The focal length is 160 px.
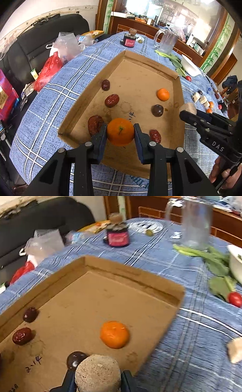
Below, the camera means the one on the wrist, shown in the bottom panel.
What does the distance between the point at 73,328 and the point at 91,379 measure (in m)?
0.140

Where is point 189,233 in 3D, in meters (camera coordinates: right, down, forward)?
(0.176, -0.161, 0.374)

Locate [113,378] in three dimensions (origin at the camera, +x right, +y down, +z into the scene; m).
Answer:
(-0.003, 0.052, 0.091)

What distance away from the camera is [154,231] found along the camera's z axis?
0.509m

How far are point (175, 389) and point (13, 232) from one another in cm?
117.0

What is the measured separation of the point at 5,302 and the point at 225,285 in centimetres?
44.9

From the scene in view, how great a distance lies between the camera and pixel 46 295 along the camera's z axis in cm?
26.9

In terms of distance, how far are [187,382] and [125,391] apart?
11.2cm

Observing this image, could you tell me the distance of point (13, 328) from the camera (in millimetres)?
224

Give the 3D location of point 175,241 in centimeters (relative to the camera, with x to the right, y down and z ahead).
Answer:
(16.1, -15.8, 44.5)

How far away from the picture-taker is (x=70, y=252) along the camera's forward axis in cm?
40.5

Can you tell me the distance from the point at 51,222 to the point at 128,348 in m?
1.147

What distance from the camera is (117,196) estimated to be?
1.335 m

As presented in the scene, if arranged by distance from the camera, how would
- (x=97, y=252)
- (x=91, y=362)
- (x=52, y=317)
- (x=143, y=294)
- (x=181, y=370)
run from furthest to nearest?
(x=97, y=252)
(x=143, y=294)
(x=52, y=317)
(x=181, y=370)
(x=91, y=362)

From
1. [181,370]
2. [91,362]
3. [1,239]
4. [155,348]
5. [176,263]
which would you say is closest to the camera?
[91,362]

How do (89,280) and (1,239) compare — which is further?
(1,239)

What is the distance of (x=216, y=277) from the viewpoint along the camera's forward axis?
311mm

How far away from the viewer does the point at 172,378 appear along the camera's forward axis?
162 mm

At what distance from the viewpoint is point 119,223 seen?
0.390m

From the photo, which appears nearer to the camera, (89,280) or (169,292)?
(169,292)

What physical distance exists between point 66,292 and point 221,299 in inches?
10.91

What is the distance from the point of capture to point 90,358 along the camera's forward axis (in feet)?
0.345
